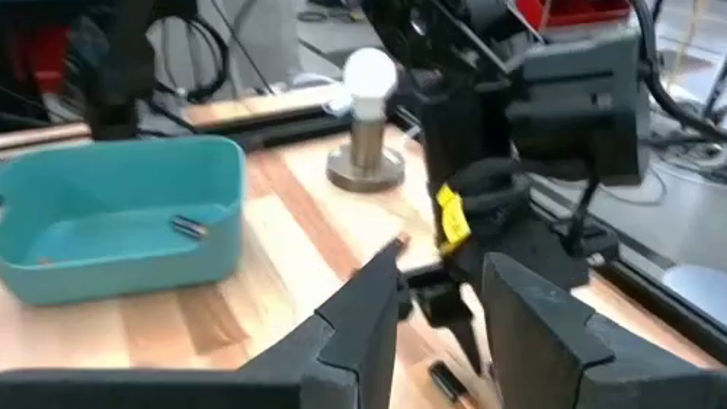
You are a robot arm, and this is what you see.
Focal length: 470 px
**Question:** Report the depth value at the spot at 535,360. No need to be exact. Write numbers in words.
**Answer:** Seven centimetres.

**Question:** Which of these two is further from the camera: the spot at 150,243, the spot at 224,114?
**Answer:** The spot at 224,114.

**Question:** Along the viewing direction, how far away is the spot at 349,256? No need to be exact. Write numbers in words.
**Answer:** Forty-six centimetres.

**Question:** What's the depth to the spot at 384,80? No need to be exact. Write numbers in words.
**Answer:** Fifty-two centimetres.

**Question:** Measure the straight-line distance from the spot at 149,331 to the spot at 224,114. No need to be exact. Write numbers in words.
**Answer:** Forty centimetres.

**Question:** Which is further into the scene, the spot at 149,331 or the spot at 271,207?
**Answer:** The spot at 271,207.

